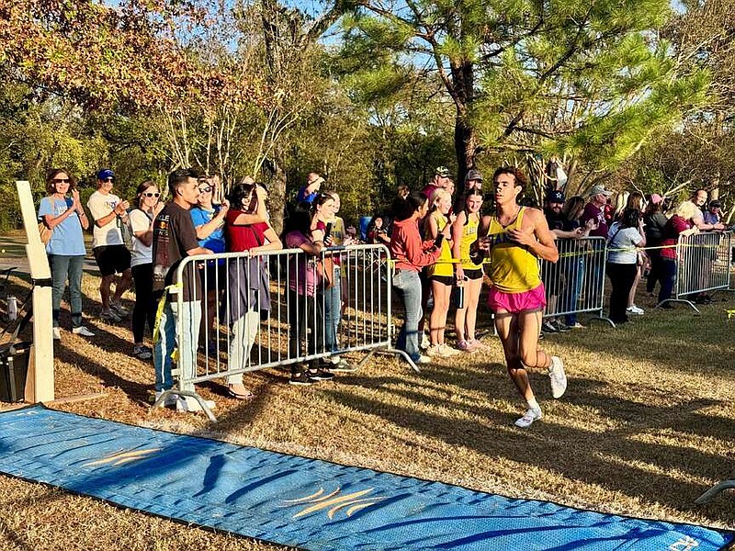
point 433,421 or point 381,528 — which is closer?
point 381,528

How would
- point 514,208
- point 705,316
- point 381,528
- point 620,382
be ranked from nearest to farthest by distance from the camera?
point 381,528, point 514,208, point 620,382, point 705,316

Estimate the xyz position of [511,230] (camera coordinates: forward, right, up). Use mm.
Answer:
(5941, 1105, 342)

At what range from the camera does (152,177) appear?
3080cm

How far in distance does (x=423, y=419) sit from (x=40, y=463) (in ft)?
9.33

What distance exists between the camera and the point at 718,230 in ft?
48.4

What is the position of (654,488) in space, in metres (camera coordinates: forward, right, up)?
(4.73, 1.76, -1.30)

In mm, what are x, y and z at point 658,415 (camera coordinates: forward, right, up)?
(6453, 2427, -1169)

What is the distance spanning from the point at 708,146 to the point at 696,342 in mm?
28074

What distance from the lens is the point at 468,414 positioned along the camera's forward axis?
20.9 feet

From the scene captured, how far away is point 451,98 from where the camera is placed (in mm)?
12633

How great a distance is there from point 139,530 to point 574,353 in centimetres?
624

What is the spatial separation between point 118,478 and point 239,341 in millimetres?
2301

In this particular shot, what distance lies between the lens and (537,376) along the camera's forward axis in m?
7.70

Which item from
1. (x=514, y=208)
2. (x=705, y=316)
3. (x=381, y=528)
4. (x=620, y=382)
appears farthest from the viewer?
(x=705, y=316)

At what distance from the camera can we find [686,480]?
16.0 ft

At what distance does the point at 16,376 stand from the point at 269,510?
334 centimetres

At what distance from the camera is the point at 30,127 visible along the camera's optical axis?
2469 cm

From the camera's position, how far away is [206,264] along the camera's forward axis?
6.53m

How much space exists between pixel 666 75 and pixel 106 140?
72.0 feet

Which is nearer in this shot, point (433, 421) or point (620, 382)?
point (433, 421)

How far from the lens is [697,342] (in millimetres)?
9750

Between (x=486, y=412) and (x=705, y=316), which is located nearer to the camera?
(x=486, y=412)
